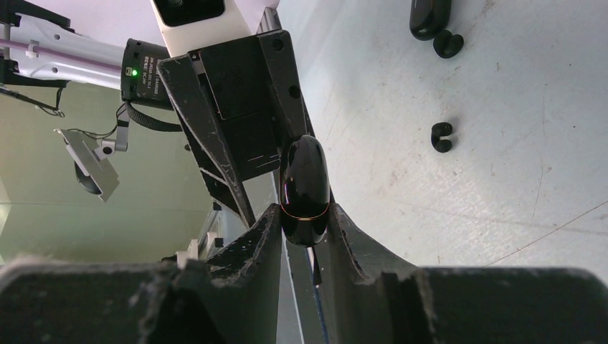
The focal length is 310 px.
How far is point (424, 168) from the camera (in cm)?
29.1
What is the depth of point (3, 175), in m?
1.453
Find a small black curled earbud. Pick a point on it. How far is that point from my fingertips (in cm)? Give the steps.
Where the fingertips would meet: pixel (305, 209), depth ≈ 14.9 cm
Small black curled earbud: pixel (448, 43), depth ≈ 27.3 cm
Forward = object depth - fingertip depth = 27.3 - 14.9 = 12.4 cm
Right of the fingertips ≈ 12.7 cm
Down from the fingertips ≈ -13.3 cm
Straight-line distance = sqrt(forward^2 + right^2 + down^2) = sqrt(12.4^2 + 12.7^2 + (-13.3)^2) = 22.2 cm
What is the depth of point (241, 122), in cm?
22.5
